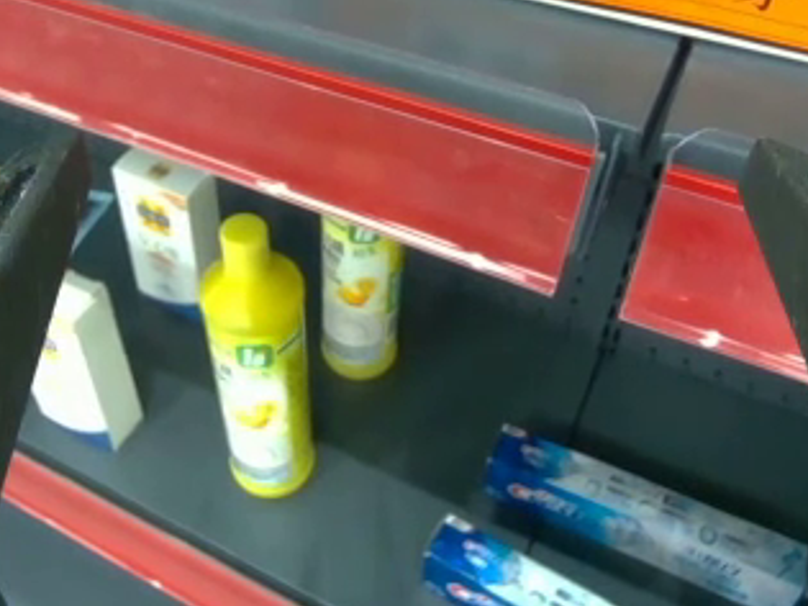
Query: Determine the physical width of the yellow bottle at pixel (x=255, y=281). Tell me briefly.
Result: Just about 5 cm.
